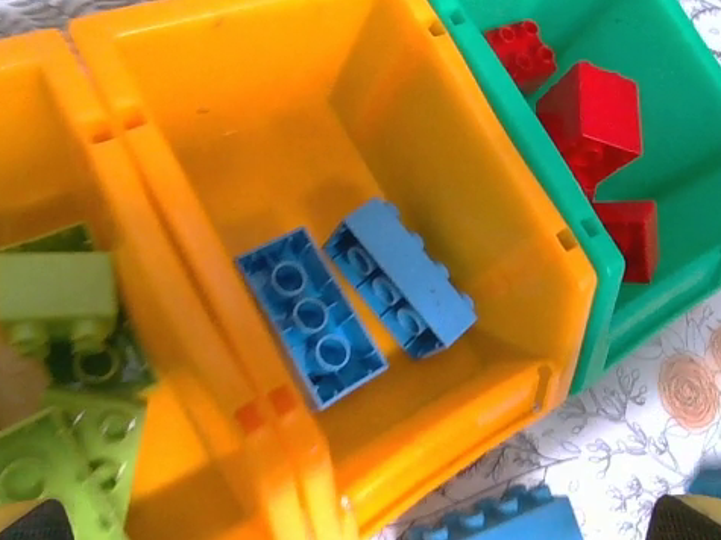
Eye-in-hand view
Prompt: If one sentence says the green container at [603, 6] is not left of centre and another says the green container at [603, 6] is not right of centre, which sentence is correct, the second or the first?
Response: the first

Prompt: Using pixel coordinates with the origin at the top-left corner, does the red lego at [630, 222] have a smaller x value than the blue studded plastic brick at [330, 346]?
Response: no

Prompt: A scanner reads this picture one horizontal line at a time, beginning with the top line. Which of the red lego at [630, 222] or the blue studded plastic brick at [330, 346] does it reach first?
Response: the red lego

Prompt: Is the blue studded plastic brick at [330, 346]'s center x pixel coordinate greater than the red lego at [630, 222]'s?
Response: no

